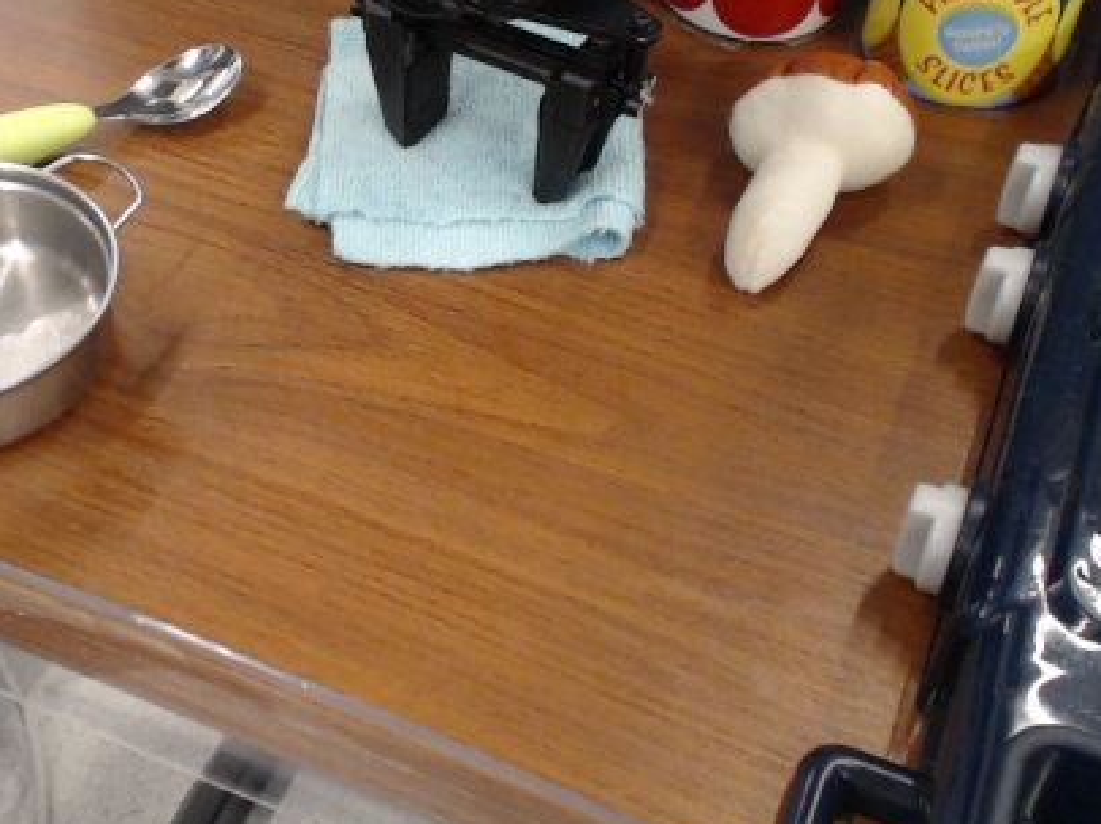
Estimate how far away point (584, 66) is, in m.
0.479
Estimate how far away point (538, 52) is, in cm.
49.0
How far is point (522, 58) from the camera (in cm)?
49.5
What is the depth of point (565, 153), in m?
0.497
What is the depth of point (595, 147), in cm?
52.0
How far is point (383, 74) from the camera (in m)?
0.516
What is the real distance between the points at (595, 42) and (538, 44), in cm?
1.9
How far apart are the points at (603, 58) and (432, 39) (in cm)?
5.9
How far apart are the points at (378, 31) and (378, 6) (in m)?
0.008
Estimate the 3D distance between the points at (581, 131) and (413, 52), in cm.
6.1
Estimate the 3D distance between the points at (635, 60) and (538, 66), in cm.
3.2
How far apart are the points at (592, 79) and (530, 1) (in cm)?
2.9
